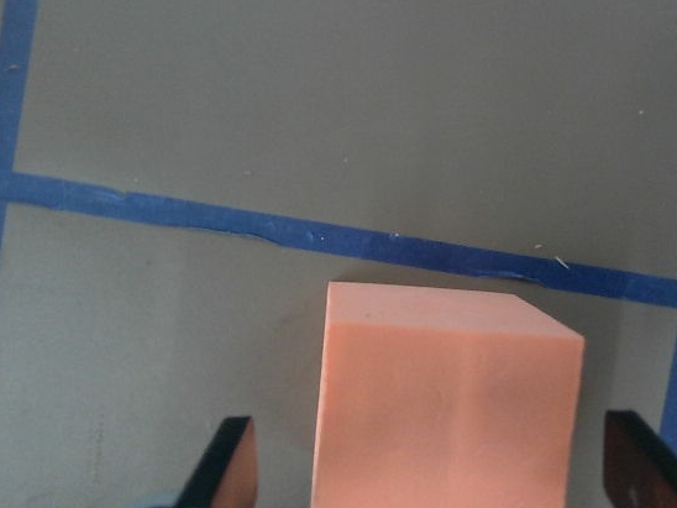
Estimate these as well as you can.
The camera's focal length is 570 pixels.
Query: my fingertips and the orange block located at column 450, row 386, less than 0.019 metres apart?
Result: No.
